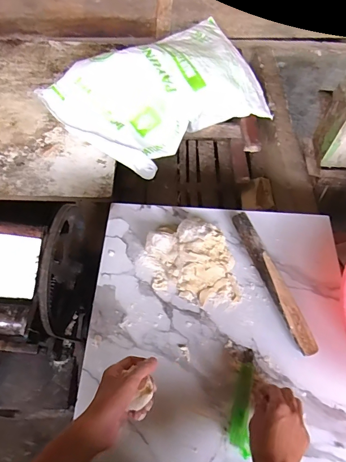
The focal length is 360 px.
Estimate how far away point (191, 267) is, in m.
0.677
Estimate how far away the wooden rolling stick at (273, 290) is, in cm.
70.0
